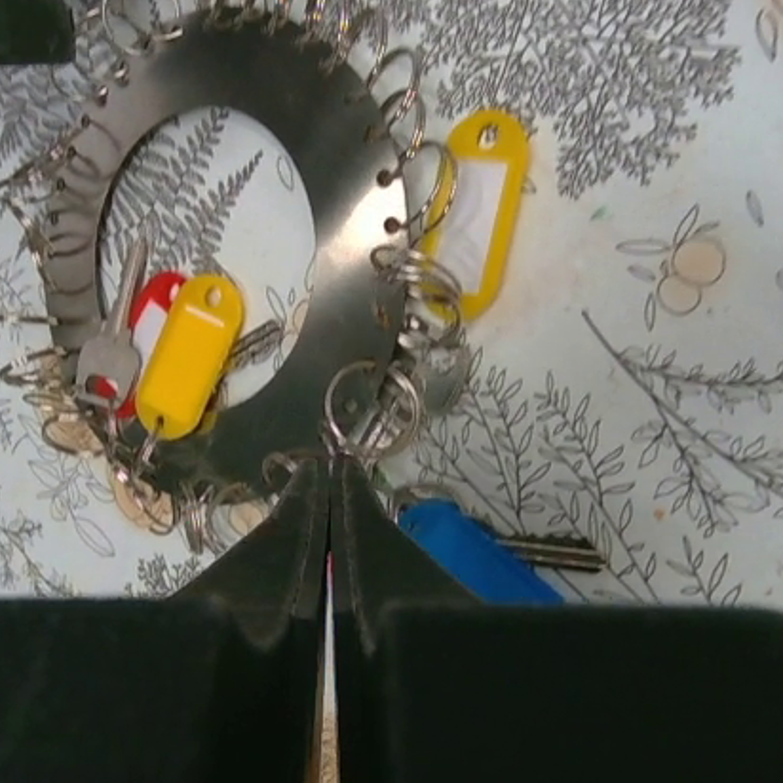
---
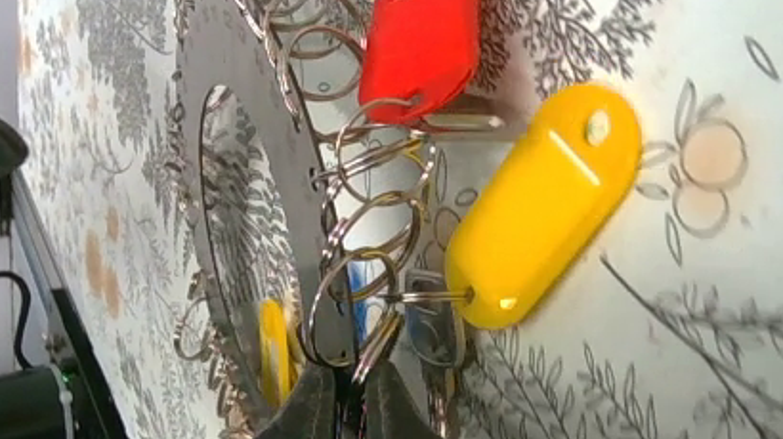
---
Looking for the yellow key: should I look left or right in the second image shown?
right
